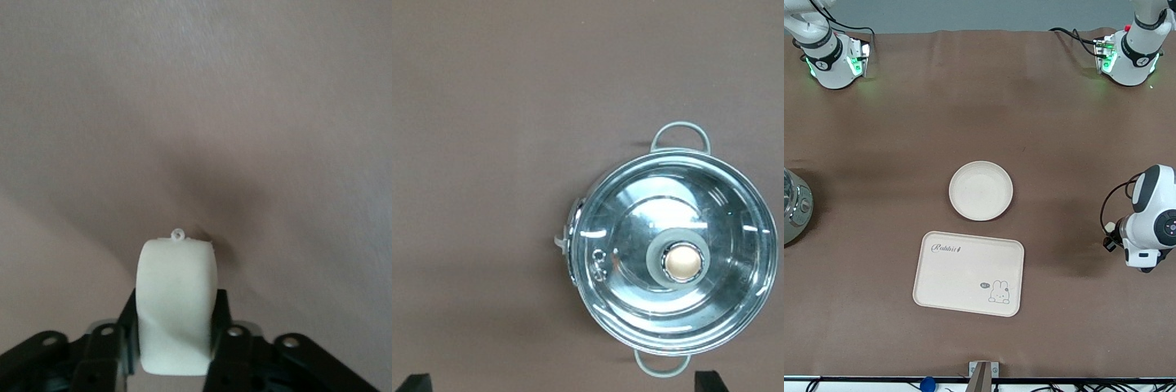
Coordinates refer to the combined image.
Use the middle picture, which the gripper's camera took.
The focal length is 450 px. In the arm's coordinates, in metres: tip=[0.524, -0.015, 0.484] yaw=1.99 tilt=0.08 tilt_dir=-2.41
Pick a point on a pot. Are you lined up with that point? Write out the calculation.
Pot: at (673, 258)
Going straight down, the gripper lands at: (590, 253)
Offset right in the image ≈ 0.090 m
Offset up in the image ≈ 0.003 m
Image right, in the arm's axes = (cos(yaw), sin(yaw)) = (cos(1.99), sin(1.99)) = (-0.407, 0.913)
Image up, in the arm's axes = (-sin(yaw), cos(yaw)) = (-0.913, -0.407)
Move = offset right × image right + offset up × image up = 0.090 × (-0.407, 0.913) + 0.003 × (-0.913, -0.407) = (-0.039, 0.081) m
Goal = tip + move = (0.524, -0.015) + (-0.039, 0.081) = (0.485, 0.066) m
Length of the move = √((-0.039)² + 0.081²) = 0.090 m
Lined up (within 0.02 m)? 0.090 ≥ 0.02, so no
